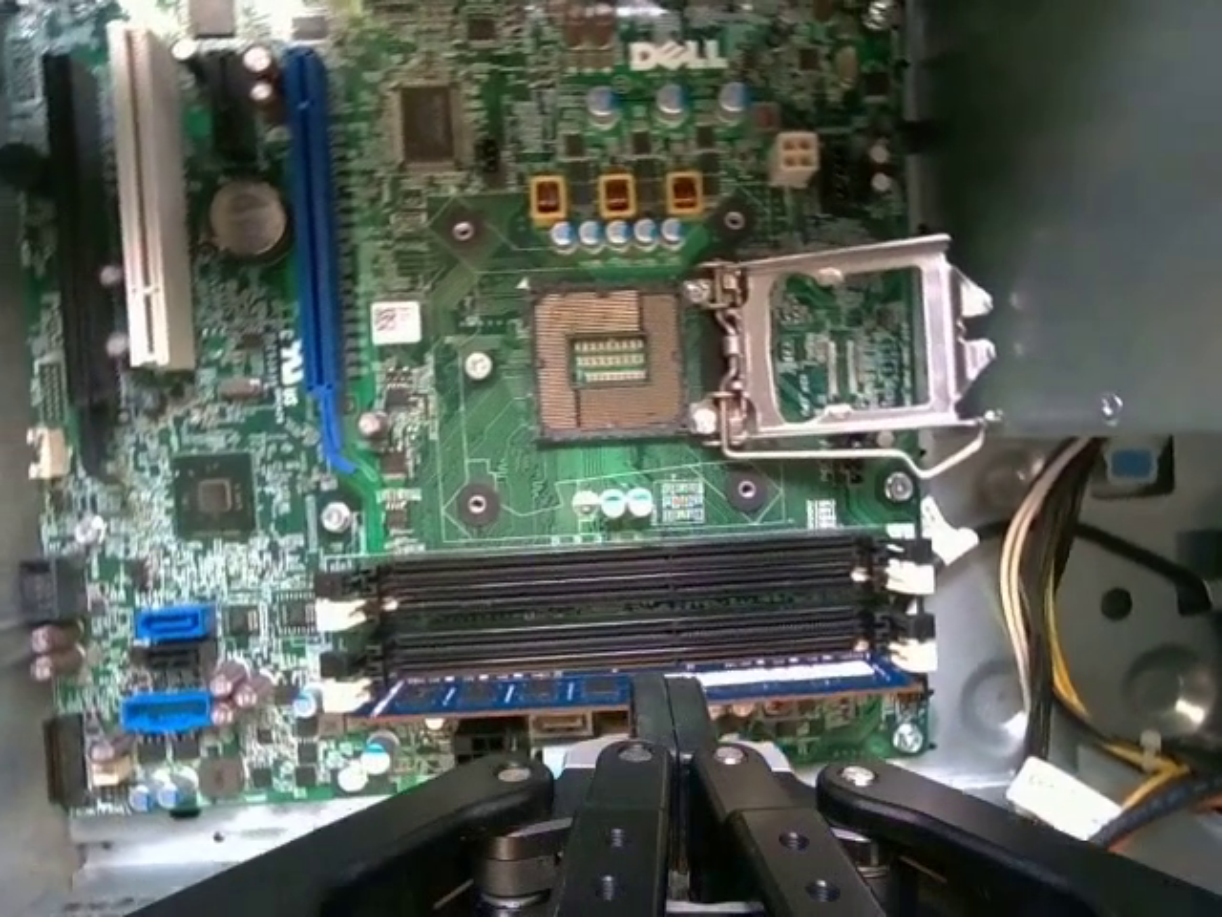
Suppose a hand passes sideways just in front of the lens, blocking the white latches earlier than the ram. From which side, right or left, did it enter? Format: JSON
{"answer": "right"}
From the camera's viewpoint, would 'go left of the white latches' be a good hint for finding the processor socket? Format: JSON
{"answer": "yes"}
